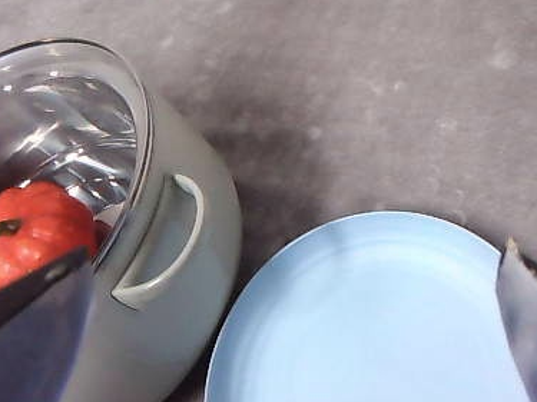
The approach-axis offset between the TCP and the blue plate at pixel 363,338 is 20.5 cm.
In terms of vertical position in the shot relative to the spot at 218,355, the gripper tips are further up.
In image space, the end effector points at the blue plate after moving down.
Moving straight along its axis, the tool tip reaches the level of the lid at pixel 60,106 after 33.3 cm.
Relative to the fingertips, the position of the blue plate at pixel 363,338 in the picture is lower.
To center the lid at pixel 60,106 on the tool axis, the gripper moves 17.1 cm left and 7.5 cm down.
